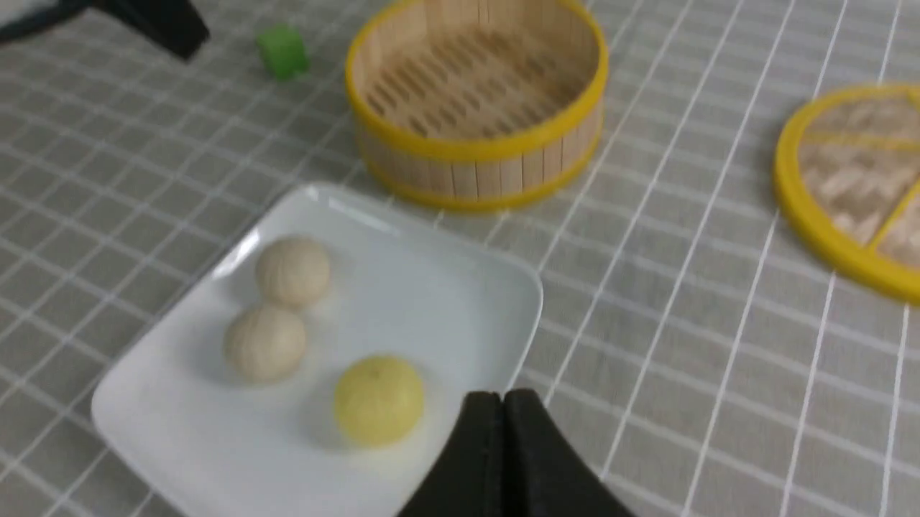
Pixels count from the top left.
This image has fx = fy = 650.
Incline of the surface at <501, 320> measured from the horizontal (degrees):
23
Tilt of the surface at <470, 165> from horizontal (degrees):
89
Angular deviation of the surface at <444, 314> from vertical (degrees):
89
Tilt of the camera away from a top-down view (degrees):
41
